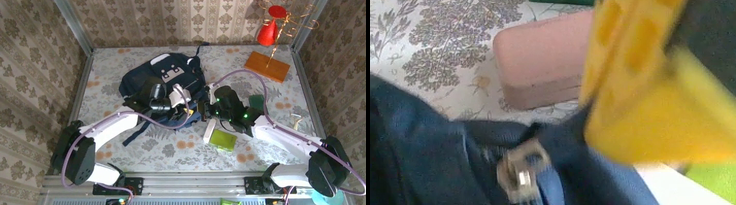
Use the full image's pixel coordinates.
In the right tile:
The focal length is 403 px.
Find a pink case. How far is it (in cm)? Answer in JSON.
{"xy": [540, 63], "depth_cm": 30.8}
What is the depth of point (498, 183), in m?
0.106
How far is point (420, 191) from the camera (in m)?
0.118
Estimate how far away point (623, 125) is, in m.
0.085
